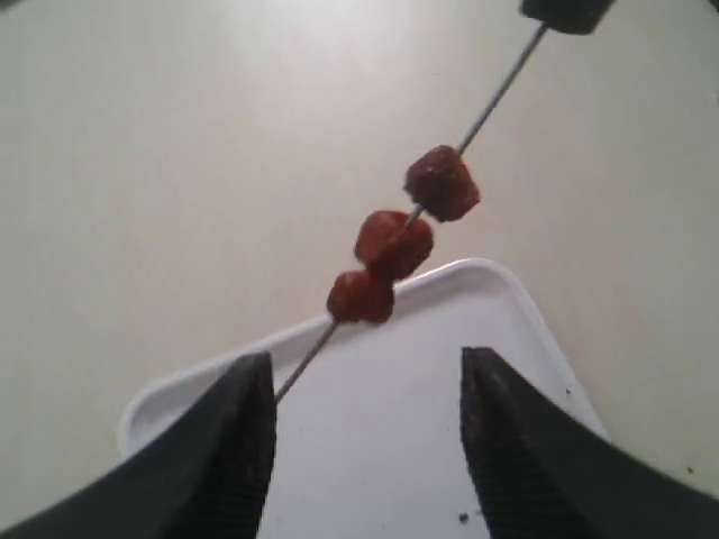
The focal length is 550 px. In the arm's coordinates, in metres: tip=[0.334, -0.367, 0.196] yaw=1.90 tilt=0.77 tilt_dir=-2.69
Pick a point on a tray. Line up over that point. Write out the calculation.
Tray: pixel (371, 465)
Spot straight below the gripper: (403, 448)
Offset right in the image ≈ -0.019 m
Offset up in the image ≈ -0.008 m
Image right, in the arm's axes = (cos(yaw), sin(yaw)) = (cos(1.90), sin(1.90)) = (-0.323, 0.946)
Image up, in the arm's axes = (-sin(yaw), cos(yaw)) = (-0.946, -0.323)
Move = offset right × image right + offset up × image up = -0.019 × (-0.323, 0.946) + (-0.008) × (-0.946, -0.323) = (0.014, -0.015) m
New position = tip + move = (0.334, -0.367) + (0.014, -0.015) = (0.348, -0.382) m
Length of the move = √(0.014² + (-0.015)²) = 0.021 m
Lined up before the move (within 0.02 m)? 0.021 ≥ 0.02, so no
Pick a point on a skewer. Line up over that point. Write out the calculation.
Skewer: pixel (312, 350)
Spot straight below the gripper: (403, 448)
Offset right in the image ≈ -0.054 m
Offset up in the image ≈ 0.056 m
Image right, in the arm's axes = (cos(yaw), sin(yaw)) = (cos(1.90), sin(1.90)) = (-0.323, 0.946)
Image up, in the arm's axes = (-sin(yaw), cos(yaw)) = (-0.946, -0.323)
Move = offset right × image right + offset up × image up = -0.054 × (-0.323, 0.946) + 0.056 × (-0.946, -0.323) = (-0.036, -0.069) m
New position = tip + move = (0.334, -0.367) + (-0.036, -0.069) = (0.298, -0.436) m
Length of the move = √((-0.036)² + (-0.069)²) = 0.078 m
Lined up before the move (within 0.02 m)? 0.078 ≥ 0.02, so no
